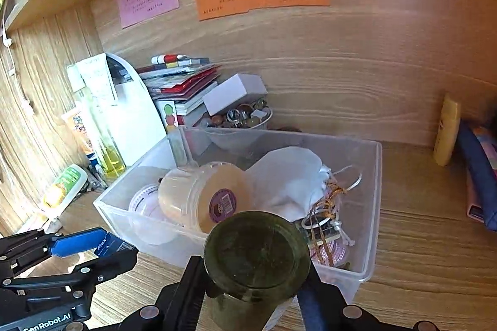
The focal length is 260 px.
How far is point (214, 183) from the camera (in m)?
0.193
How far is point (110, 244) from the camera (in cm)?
20.2
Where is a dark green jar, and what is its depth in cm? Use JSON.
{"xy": [256, 252], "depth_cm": 9.6}
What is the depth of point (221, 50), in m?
0.367
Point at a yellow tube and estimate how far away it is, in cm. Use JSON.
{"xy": [446, 130], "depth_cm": 25.9}
